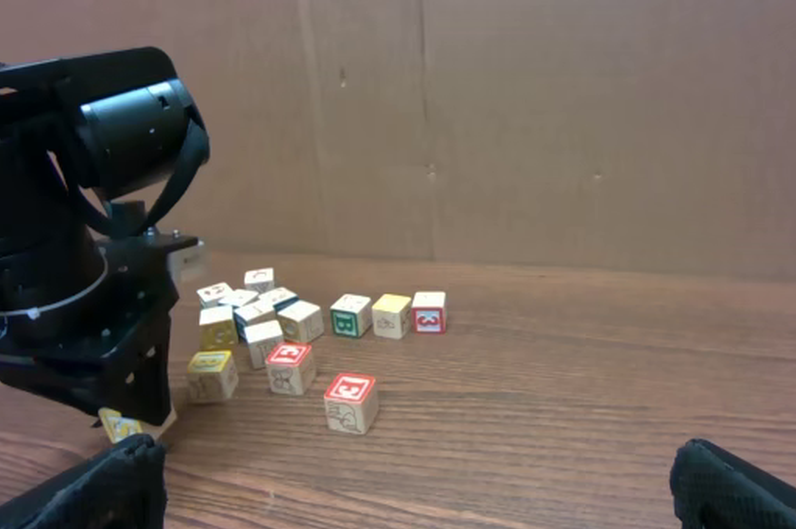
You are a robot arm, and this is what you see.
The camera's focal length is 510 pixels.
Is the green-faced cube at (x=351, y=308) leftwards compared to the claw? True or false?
true

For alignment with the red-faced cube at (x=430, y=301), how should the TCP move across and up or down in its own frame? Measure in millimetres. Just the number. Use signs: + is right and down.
(-4, 152)

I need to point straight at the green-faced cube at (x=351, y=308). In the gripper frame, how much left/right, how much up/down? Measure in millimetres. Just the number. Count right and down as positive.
(-80, 157)

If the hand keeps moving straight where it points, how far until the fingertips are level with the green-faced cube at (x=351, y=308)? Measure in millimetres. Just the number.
357

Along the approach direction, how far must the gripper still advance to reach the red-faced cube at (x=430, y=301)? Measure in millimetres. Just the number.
364

